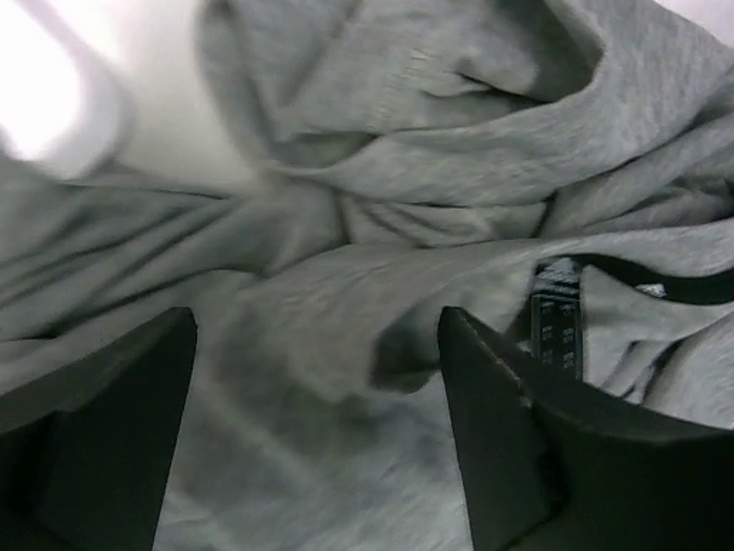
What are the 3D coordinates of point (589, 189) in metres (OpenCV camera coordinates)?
(0.065, -0.025, 0.167)

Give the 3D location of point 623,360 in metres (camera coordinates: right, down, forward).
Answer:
(0.082, 0.027, 0.183)

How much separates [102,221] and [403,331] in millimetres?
95

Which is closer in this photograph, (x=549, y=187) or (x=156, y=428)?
(x=156, y=428)

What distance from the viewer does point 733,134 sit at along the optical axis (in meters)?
0.163

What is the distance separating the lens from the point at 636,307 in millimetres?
171

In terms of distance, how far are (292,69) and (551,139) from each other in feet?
0.229

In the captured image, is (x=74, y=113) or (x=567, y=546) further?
(x=74, y=113)

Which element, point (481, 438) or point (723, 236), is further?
point (723, 236)

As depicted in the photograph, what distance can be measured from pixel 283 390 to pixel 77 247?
0.244 feet

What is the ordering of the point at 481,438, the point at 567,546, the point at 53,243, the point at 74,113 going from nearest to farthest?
the point at 567,546, the point at 481,438, the point at 74,113, the point at 53,243

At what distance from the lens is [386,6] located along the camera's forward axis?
0.141 meters

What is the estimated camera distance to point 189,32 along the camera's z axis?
6.08 inches

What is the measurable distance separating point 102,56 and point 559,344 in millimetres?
156

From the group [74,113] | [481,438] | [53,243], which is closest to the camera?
[481,438]

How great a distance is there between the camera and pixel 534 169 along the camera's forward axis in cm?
14.9

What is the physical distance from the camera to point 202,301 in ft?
0.562

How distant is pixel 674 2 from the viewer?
0.174 metres

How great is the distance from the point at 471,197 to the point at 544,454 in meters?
0.092

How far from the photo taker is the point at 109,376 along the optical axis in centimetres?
9.4

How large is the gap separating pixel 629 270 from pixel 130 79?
6.13 inches

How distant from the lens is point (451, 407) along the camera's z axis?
13.5 centimetres

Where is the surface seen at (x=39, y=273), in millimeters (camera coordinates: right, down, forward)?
(-98, -1, 161)
